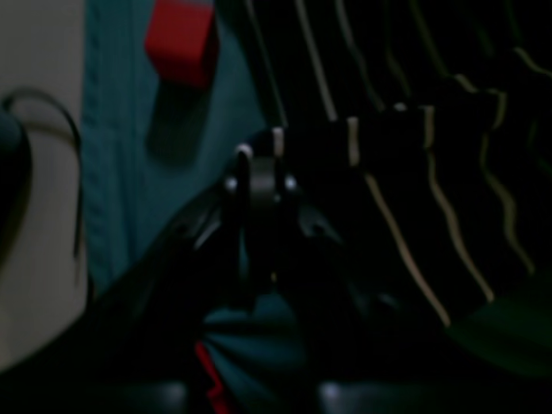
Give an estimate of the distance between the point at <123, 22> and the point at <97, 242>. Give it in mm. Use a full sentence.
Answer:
The direct distance between the point at <123, 22> and the point at <97, 242> works out to 134 mm.
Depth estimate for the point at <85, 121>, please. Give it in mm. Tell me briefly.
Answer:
The point at <85, 121> is at a depth of 171 mm.
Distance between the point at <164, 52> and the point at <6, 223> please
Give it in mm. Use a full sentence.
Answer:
The 3D distance between the point at <164, 52> and the point at <6, 223> comes to 131 mm.
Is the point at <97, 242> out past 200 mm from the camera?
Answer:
no
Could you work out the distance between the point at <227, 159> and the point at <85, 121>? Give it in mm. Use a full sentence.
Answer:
The real-world distance between the point at <227, 159> and the point at <85, 121> is approximately 83 mm.
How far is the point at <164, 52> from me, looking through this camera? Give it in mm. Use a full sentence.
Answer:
The photo places the point at <164, 52> at a depth of 157 mm.
